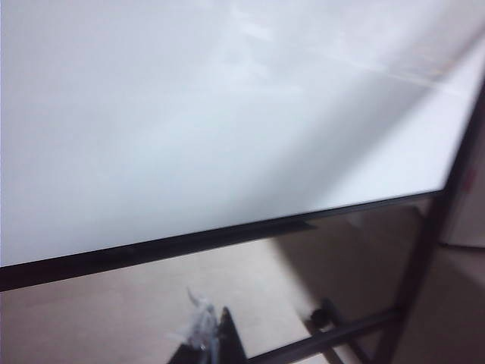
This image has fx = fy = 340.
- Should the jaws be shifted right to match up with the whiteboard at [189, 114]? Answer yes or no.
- no
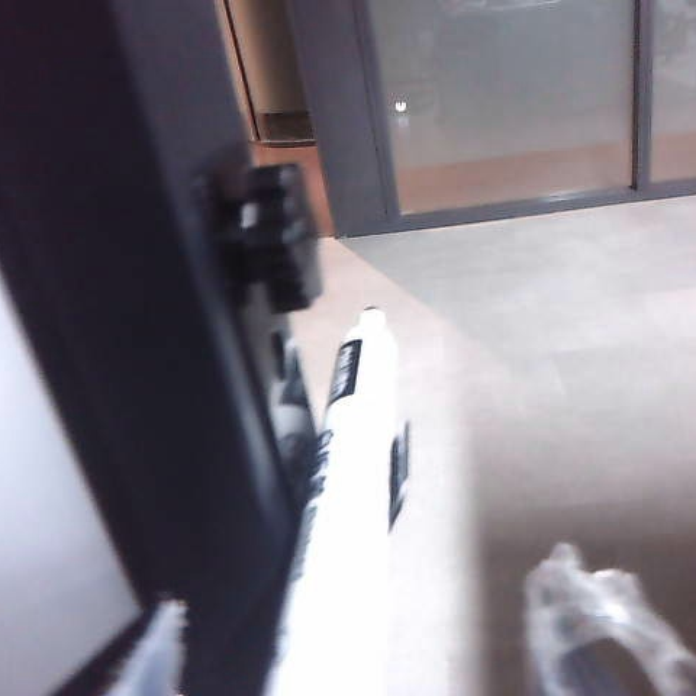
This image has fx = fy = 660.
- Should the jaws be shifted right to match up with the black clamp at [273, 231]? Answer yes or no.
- no
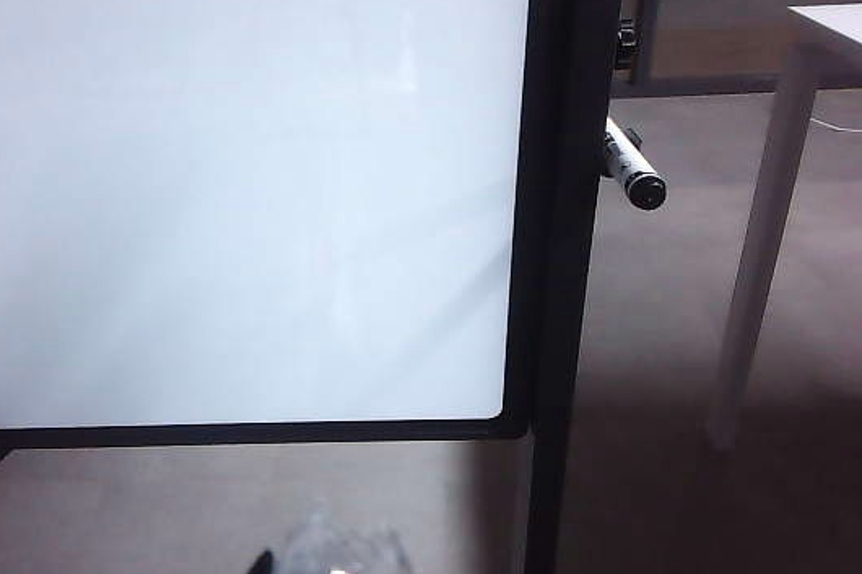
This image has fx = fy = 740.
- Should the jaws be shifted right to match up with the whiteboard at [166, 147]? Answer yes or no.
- no
